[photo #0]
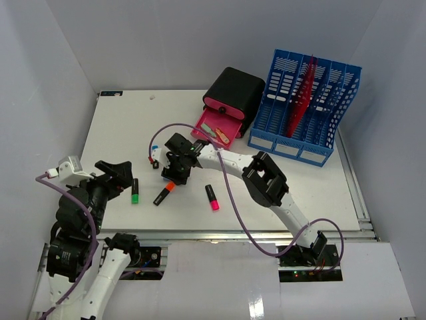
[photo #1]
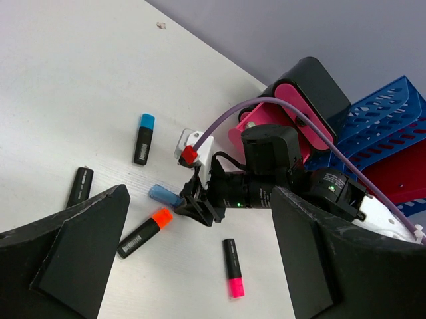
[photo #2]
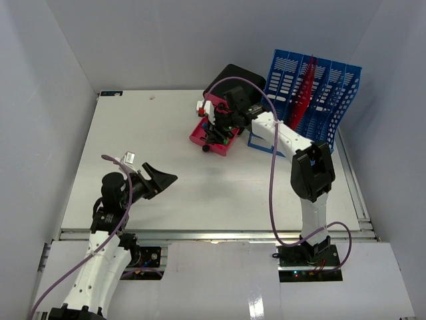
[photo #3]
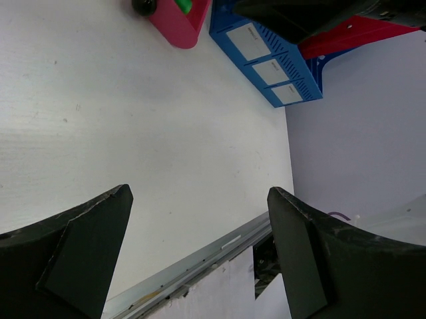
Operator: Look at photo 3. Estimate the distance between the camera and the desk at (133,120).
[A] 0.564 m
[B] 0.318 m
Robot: B
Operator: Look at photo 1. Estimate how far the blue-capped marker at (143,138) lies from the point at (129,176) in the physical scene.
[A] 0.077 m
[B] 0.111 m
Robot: A
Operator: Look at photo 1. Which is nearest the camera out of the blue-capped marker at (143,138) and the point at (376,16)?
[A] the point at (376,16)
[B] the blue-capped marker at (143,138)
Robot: B
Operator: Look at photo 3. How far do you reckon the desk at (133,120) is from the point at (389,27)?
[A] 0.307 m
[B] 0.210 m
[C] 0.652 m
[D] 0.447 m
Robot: D
